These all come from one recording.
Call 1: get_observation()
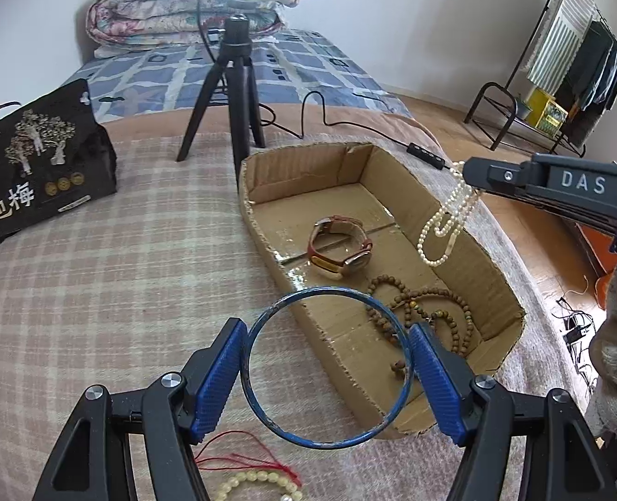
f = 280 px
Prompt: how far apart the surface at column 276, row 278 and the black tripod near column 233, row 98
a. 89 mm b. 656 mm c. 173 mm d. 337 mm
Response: c. 173 mm

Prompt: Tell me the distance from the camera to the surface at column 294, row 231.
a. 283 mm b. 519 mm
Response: a. 283 mm

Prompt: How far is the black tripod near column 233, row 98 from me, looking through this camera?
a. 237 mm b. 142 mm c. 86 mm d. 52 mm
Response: a. 237 mm

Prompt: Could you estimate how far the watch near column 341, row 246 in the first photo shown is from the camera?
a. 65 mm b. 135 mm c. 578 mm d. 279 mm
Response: d. 279 mm

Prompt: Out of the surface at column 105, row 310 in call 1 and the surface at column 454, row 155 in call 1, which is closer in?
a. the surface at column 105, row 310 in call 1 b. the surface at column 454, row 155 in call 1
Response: a. the surface at column 105, row 310 in call 1

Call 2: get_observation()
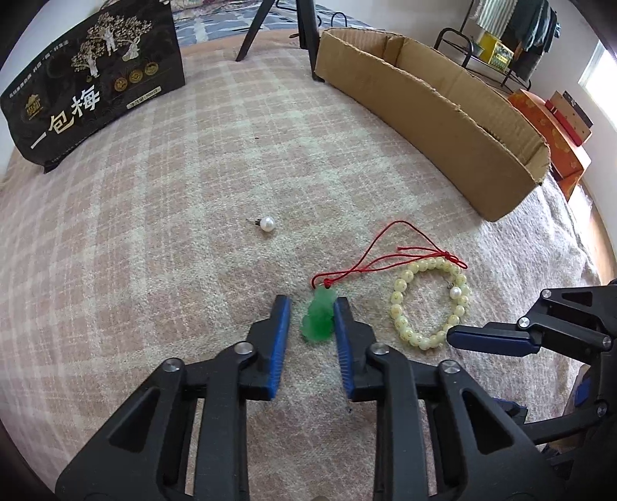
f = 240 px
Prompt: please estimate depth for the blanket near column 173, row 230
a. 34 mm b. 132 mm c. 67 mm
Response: b. 132 mm

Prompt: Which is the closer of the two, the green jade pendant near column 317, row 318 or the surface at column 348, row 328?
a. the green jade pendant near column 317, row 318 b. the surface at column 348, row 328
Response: b. the surface at column 348, row 328

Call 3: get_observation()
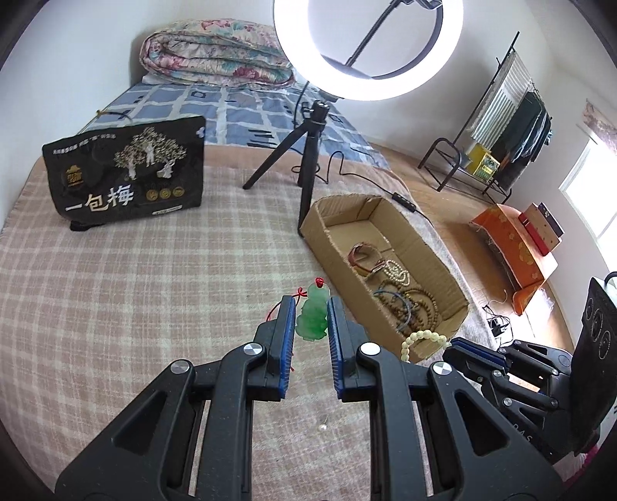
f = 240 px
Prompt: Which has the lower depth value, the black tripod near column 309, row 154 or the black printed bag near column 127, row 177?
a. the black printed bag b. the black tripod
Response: a. the black printed bag

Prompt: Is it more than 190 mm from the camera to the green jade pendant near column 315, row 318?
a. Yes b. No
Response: b. No

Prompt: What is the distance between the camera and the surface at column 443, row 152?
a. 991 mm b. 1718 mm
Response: b. 1718 mm

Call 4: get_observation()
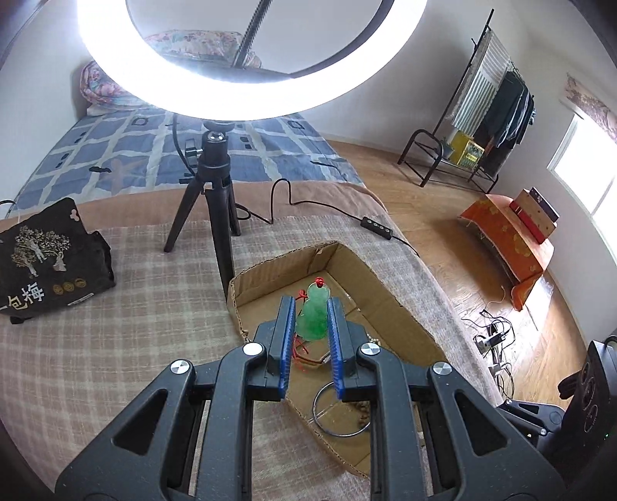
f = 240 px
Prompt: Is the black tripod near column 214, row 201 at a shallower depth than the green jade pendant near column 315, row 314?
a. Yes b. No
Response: b. No

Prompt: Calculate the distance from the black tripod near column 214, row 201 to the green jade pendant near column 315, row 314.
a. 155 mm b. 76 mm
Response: a. 155 mm

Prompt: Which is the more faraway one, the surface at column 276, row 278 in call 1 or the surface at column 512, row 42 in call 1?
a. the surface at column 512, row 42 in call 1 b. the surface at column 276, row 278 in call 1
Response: a. the surface at column 512, row 42 in call 1

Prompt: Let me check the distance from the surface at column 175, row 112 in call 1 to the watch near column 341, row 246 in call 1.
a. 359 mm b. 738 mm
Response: a. 359 mm

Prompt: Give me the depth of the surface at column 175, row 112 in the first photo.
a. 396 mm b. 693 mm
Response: a. 396 mm

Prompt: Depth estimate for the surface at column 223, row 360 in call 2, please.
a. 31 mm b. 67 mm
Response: b. 67 mm

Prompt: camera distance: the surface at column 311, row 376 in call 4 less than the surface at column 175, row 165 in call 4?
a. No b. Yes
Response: b. Yes

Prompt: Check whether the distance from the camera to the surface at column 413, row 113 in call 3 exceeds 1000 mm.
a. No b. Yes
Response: b. Yes

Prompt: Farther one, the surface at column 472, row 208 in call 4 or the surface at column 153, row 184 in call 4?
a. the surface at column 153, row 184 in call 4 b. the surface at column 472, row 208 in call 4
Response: b. the surface at column 472, row 208 in call 4

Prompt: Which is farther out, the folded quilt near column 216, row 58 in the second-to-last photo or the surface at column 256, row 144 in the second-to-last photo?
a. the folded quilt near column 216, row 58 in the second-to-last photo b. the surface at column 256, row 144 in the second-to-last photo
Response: a. the folded quilt near column 216, row 58 in the second-to-last photo

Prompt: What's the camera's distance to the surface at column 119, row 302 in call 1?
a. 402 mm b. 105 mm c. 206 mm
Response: c. 206 mm

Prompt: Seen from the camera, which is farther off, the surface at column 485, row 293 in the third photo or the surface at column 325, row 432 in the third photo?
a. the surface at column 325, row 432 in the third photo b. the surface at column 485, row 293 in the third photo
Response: b. the surface at column 485, row 293 in the third photo

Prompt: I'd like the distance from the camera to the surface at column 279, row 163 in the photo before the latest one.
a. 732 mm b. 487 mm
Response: b. 487 mm

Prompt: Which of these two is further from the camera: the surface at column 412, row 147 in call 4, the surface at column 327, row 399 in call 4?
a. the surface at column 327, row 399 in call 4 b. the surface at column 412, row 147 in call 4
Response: b. the surface at column 412, row 147 in call 4

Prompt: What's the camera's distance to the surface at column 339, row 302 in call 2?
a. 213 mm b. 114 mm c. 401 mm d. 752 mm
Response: b. 114 mm

